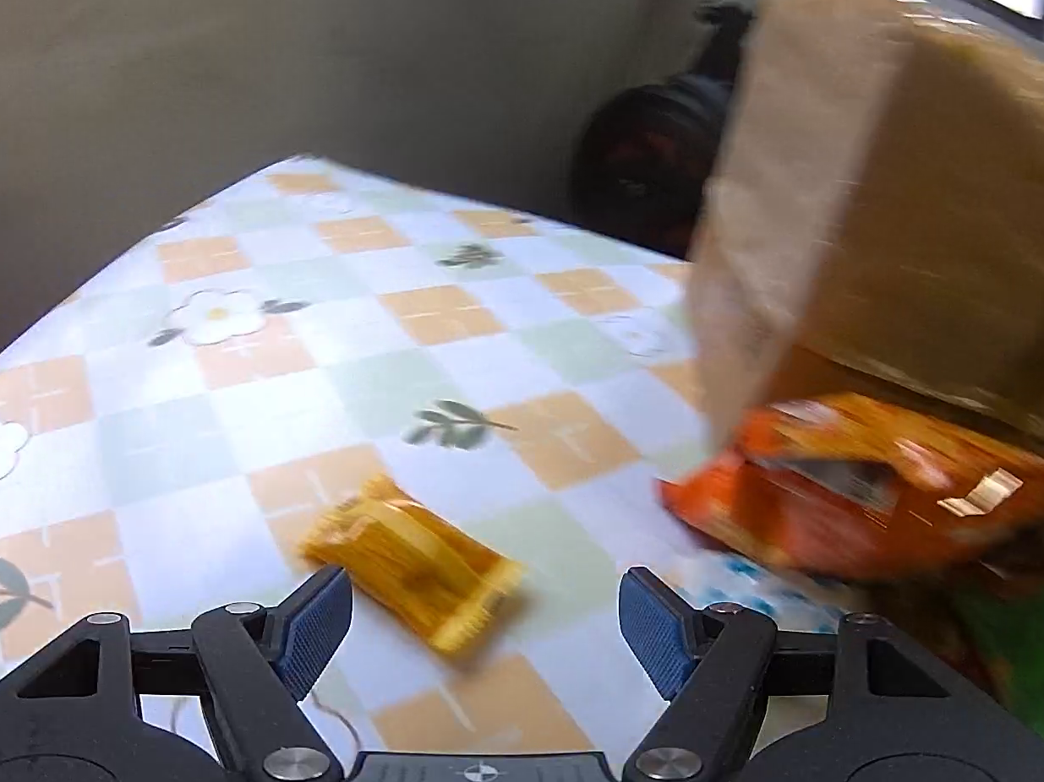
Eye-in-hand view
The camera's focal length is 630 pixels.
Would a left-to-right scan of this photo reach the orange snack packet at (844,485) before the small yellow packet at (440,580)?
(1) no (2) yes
1
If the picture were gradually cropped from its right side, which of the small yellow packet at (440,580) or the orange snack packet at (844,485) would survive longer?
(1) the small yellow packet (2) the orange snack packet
1
